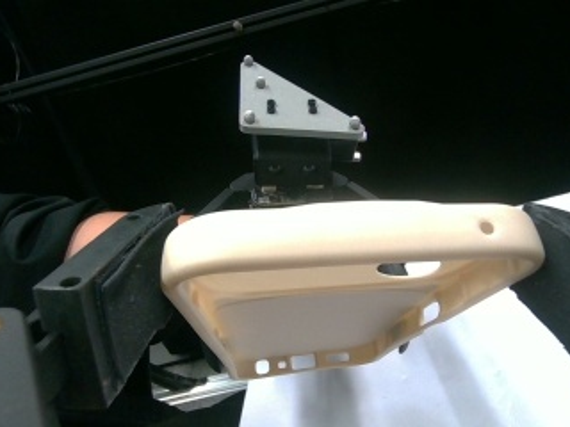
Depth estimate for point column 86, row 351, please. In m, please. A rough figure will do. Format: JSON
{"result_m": 0.07}

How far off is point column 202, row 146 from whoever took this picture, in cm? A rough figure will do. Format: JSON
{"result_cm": 108}

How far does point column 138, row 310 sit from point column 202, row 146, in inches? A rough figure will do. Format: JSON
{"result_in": 41}

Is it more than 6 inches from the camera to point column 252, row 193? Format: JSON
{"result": true}

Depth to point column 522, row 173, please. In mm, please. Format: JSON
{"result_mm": 1158}

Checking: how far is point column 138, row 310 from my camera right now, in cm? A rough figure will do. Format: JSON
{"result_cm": 8}

